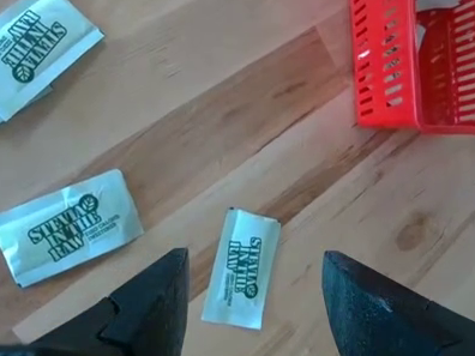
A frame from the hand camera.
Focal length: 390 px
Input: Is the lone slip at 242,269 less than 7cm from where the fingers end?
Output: No
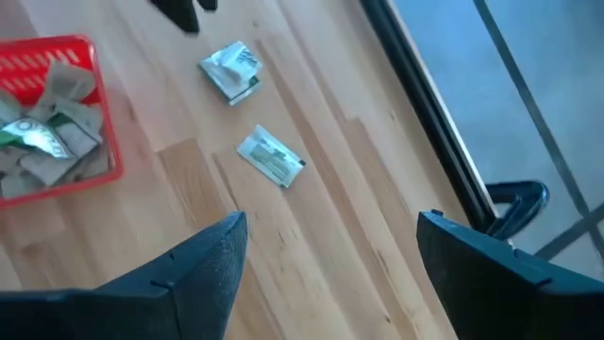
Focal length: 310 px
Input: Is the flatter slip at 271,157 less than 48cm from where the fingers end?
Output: Yes
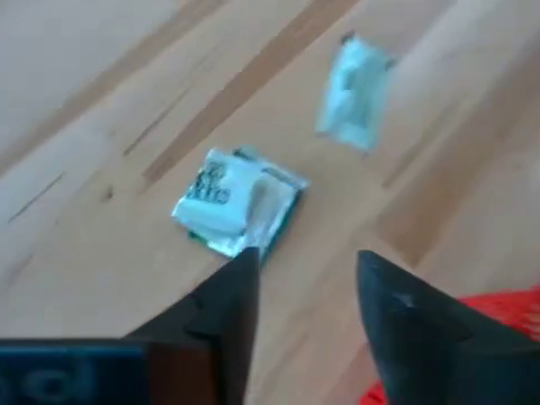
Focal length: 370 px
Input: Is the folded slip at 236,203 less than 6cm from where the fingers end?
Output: No
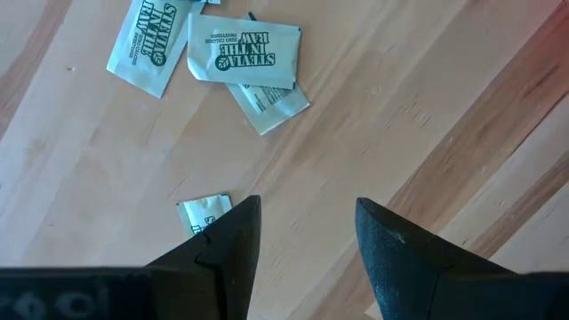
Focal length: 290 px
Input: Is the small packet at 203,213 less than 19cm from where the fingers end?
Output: Yes
